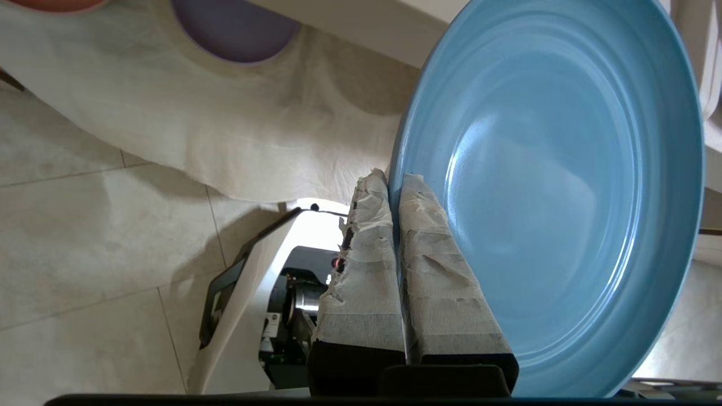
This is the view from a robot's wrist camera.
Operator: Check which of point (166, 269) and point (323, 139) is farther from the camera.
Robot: point (166, 269)
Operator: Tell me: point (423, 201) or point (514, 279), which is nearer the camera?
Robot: point (423, 201)
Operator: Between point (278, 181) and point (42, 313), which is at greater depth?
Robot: point (42, 313)
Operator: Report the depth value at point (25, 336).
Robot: roughly 82.6 centimetres
